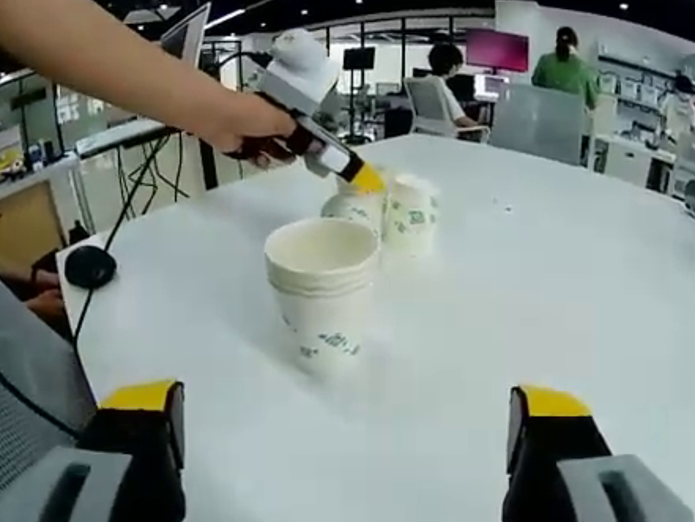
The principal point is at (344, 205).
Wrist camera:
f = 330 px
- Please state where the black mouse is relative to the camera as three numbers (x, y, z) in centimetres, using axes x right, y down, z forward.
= (-31.9, 4.6, 33.4)
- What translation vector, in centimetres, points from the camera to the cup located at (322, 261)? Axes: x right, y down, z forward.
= (-1.5, 2.3, 23.9)
